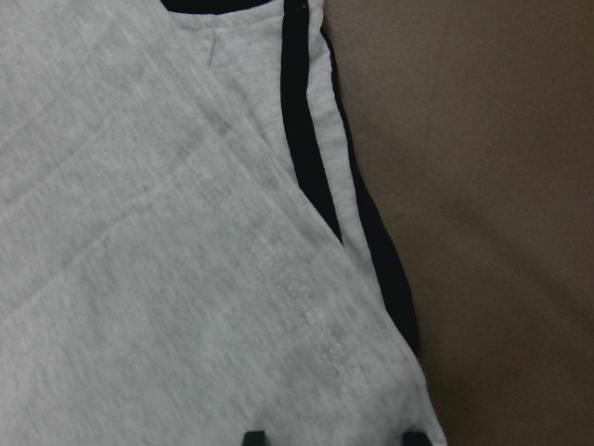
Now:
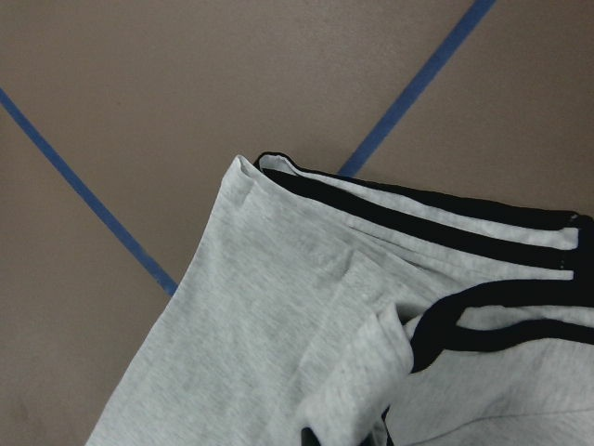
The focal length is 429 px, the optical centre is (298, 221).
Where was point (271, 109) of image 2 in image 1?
out of view
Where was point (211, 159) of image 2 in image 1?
out of view
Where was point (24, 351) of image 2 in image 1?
out of view
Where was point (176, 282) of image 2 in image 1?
out of view
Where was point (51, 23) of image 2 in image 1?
out of view
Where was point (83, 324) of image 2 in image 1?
out of view
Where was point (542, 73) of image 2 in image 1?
out of view
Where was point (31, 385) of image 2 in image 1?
out of view
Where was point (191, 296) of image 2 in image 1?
out of view
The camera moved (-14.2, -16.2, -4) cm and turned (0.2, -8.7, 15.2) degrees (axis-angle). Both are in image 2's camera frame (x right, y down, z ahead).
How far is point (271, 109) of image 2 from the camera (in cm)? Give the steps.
In image 1: out of view, so can't triangulate
Estimated depth ~ 29.5 cm
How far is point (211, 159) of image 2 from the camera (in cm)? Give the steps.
In image 1: out of view, so can't triangulate
Estimated depth ~ 30.9 cm
